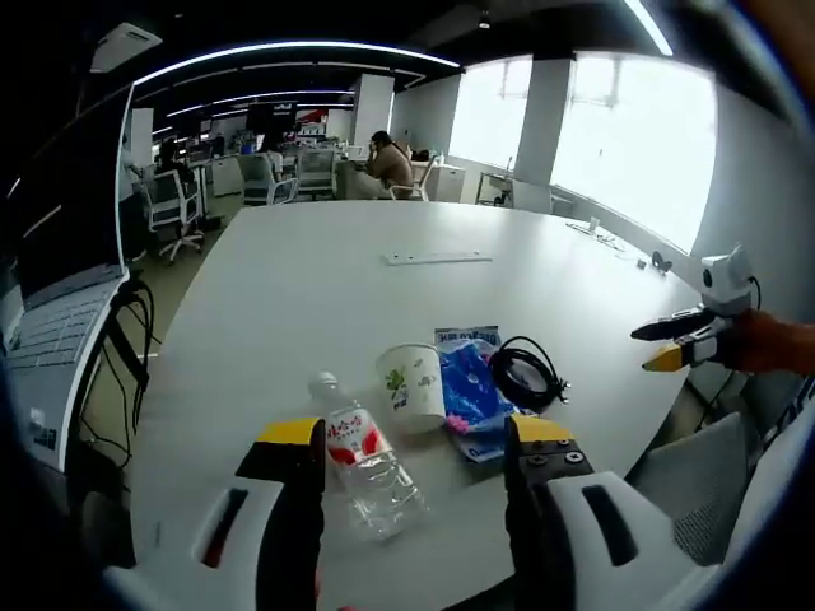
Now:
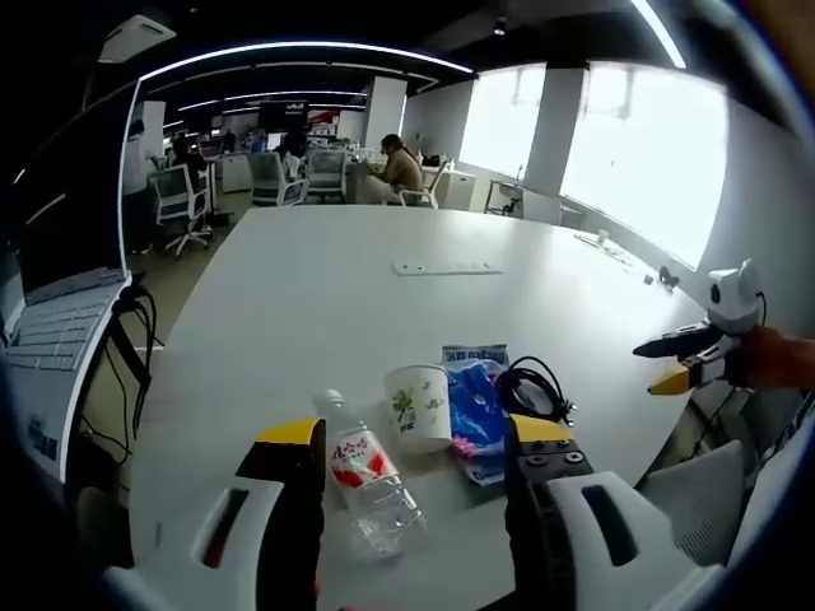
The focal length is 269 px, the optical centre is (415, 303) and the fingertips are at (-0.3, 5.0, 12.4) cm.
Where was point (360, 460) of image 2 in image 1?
[354, 437]
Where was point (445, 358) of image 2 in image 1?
[437, 340]
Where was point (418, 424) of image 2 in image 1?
[411, 401]
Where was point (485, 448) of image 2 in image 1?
[480, 425]
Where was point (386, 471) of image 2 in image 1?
[380, 447]
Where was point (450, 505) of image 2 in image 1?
[447, 484]
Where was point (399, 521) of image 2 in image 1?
[394, 497]
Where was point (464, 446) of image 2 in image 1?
[458, 423]
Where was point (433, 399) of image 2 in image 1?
[425, 376]
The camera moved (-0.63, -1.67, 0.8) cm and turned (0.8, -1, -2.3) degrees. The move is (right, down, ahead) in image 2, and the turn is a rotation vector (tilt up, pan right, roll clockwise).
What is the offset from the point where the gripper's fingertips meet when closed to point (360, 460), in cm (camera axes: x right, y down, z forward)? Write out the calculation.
Same point in image 1: (354, 437)
Lens distortion: too large to triangulate
Depth ≈ 18.7 cm
Right of the camera ≈ -4.4 cm
Down from the camera ≈ 12.7 cm
From the fingertips = (right, down, depth) - fingertips = (-4.4, 12.7, 18.7) - (-0.3, 5.0, 12.4) = (-4.1, 7.7, 6.3) cm
Between the fingers? no
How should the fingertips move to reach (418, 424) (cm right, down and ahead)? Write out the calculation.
Same point in image 1: (411, 401)
Lens distortion: too large to triangulate
Depth ≈ 23.0 cm
Right of the camera ≈ 0.2 cm
Down from the camera ≈ 11.2 cm
From the fingertips = (right, down, depth) - fingertips = (0.2, 11.2, 23.0) - (-0.3, 5.0, 12.4) = (0.5, 6.2, 10.6) cm
Between the fingers? no
